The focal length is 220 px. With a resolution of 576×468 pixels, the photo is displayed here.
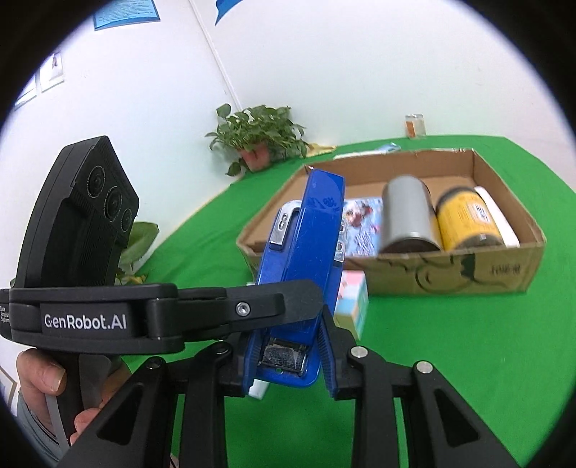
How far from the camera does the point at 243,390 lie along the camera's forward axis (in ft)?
0.208

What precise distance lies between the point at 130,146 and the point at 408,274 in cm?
92.5

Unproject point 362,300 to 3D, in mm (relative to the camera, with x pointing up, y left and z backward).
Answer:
(-57, -78, -219)

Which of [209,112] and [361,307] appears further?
[209,112]

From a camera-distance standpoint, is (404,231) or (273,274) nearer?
(273,274)

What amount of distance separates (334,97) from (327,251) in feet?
3.315

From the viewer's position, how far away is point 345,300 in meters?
0.205

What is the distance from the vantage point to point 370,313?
24.0cm

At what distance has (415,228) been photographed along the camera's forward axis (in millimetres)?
203

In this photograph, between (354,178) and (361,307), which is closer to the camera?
(361,307)

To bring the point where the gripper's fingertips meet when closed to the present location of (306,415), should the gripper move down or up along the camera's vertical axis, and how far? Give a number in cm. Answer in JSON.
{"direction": "down", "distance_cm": 13.3}

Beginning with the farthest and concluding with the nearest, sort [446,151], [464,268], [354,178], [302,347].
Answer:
[354,178], [446,151], [464,268], [302,347]

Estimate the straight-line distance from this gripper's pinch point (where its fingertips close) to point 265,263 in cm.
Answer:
3.0

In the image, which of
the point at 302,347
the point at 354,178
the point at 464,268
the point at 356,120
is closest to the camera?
the point at 302,347

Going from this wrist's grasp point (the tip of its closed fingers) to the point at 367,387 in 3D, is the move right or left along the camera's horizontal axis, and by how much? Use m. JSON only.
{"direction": "right", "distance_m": 0.023}

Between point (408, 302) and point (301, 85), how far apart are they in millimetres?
1046

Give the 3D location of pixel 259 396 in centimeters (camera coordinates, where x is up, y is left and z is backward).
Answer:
(-16.8, 3.3, -20.1)

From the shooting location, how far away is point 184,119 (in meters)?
0.794

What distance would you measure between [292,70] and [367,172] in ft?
2.479

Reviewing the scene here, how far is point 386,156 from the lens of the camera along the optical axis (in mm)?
446

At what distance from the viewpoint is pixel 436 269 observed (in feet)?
0.622

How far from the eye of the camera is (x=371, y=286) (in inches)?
9.67

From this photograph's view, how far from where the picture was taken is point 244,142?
0.918 meters

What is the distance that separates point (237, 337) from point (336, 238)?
0.075 metres

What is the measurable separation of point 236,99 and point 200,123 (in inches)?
11.65

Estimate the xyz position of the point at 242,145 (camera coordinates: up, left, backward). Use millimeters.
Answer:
(470, 219, -939)

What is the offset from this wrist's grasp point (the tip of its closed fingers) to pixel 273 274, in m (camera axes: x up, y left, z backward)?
(0.020, 0.010, 0.001)
